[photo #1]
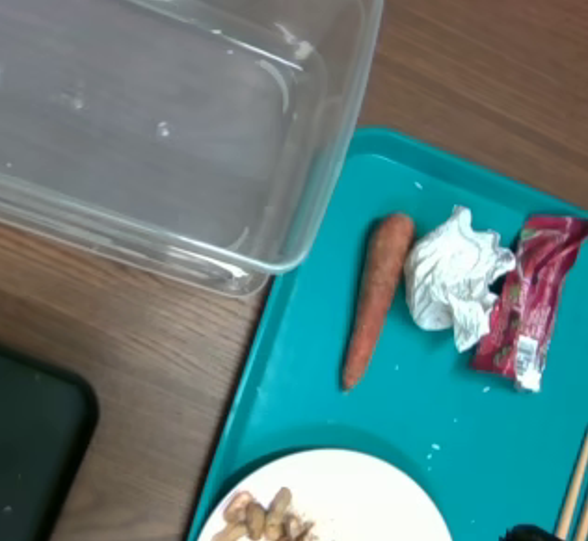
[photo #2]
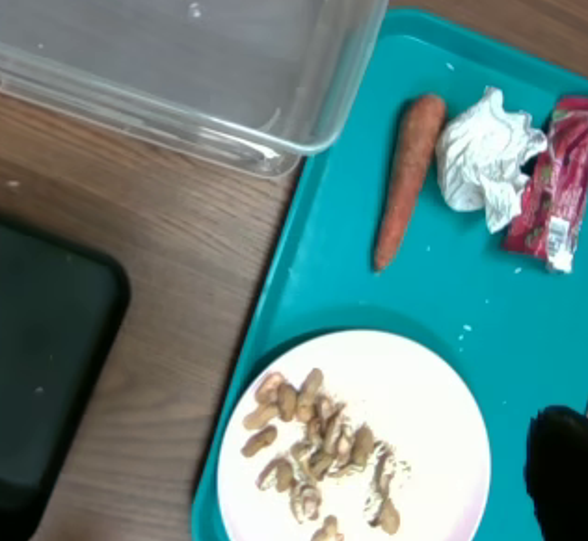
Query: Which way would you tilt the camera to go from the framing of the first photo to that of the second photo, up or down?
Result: Down
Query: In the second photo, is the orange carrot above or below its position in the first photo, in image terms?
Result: Above
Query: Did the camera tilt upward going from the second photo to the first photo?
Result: Yes
